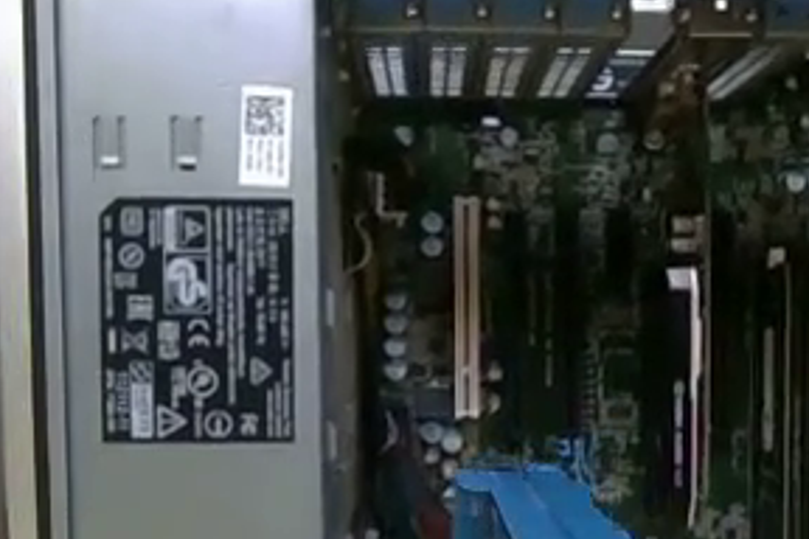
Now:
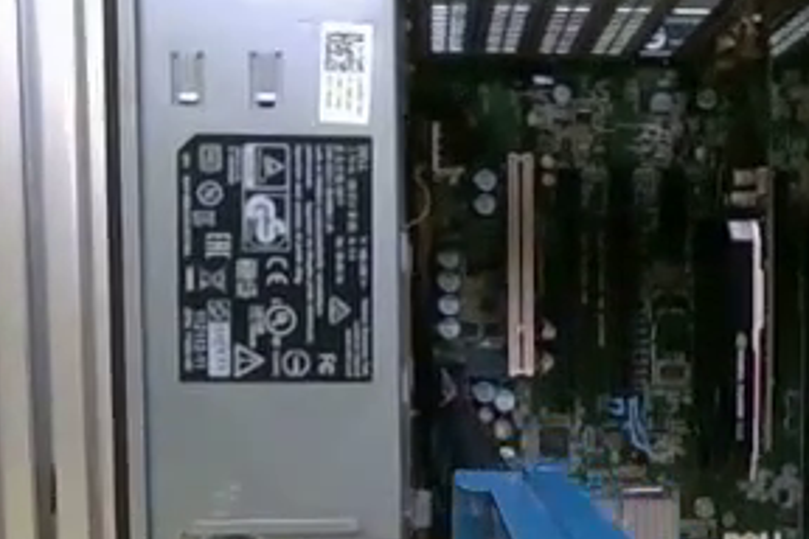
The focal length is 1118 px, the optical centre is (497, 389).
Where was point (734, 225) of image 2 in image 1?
[672, 273]
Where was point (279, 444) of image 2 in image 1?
[202, 504]
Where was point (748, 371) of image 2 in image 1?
[686, 418]
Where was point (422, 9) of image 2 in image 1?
[359, 60]
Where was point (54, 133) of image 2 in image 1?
[6, 173]
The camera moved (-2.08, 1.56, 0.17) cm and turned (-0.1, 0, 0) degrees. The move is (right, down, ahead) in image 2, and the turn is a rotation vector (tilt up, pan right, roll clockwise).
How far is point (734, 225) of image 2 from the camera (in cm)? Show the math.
In image 1: (672, 273)
Lens distortion: small
With the camera's turn undone = (672, 273) rotated by (0.1, 0, 0) degrees = (672, 271)
Parallax in x = 672 - 734 = -62 px
Pixels from centre = 672 - 497 = 175 px
Depth = (focal length * move right - pixels from centre * move ahead) / parallax = (1118 * (-2.08) - 175 * 0.17) / (-62) = (-2325.44 - 29.75) / (-62) = -2355.19 / (-62) = 38.0 cm
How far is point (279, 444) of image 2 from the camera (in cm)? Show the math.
In image 1: (202, 504)
Lens distortion: small
With the camera's turn undone = (202, 504) rotated by (0.1, 0, 0) degrees = (202, 502)
Parallax in x = 202 - 279 = -77 px
Pixels from centre = 202 - 497 = -295 px
Depth = (focal length * move right - pixels from centre * move ahead) / parallax = (1118 * (-2.08) - (-295) * 0.17) / (-77) = (-2325.44 - (-50.15)) / (-77) = -2275.29 / (-77) = 29.5 cm
